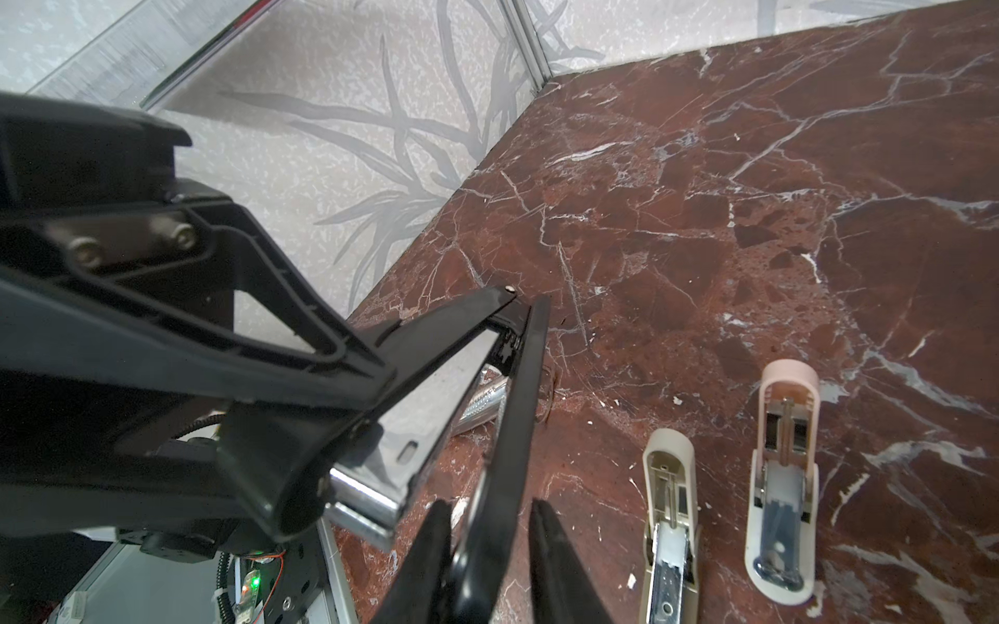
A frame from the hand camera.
1. What's the forward offset of the open pink plastic stapler at (783, 459) from the fingertips along the tool axis? No need to be exact.
about 71 mm
2. How far do I need to slide sideways to line up with the open pink plastic stapler at (783, 459)? No need to be exact.
160 mm right
3. Lateral offset, tool tip to the opened black plastic stapler at (516, 399)? No need to be exact.
9 mm right
4. Should the jaws be shifted right to match up with the open beige plastic stapler at (670, 486)?
yes
5. What vertical jog, in the end effector's frame, puts the fingertips in line with the opened black plastic stapler at (516, 399)? No need to be exact.
25 mm up
6. By how much should the gripper move forward to bring its tips level with the opened black plastic stapler at (516, 399)? No need to be exact.
about 15 mm
7. Tell me whether the jaws would still fall short of the open beige plastic stapler at (670, 486) once pushed 100 mm along their axis.
no
